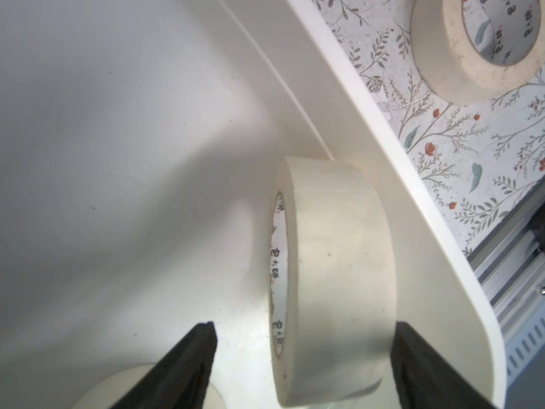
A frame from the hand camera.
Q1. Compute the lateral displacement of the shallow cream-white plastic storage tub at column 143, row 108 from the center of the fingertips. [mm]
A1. Around 108 mm to the left.

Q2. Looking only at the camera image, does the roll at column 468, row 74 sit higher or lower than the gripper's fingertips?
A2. In the camera image, the roll at column 468, row 74 appears higher than the gripper's fingertips.

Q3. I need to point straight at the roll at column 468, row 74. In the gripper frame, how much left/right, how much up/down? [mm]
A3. Shift 134 mm to the right and 92 mm up.

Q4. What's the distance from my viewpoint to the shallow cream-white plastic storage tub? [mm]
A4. Depth: 159 mm.

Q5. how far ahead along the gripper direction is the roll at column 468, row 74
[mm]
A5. 142 mm or so.

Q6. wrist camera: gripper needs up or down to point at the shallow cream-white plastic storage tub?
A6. That's a move up.

